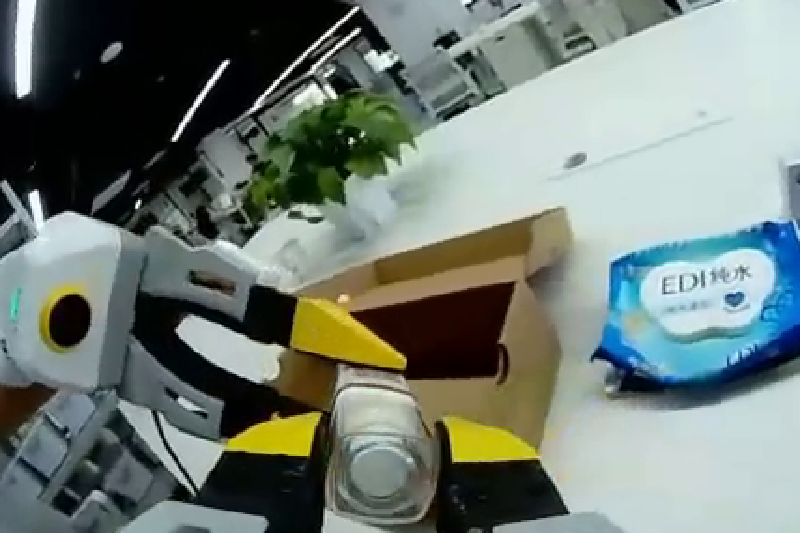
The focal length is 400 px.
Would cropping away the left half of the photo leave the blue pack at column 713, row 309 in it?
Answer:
Yes.
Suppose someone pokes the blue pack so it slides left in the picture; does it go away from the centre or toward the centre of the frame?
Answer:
Toward the centre.
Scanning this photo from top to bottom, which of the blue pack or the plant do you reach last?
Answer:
The blue pack.
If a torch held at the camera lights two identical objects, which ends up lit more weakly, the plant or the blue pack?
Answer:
The plant.
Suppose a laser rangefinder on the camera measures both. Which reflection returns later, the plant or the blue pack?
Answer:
The plant.
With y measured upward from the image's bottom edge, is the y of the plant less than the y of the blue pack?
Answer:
No.
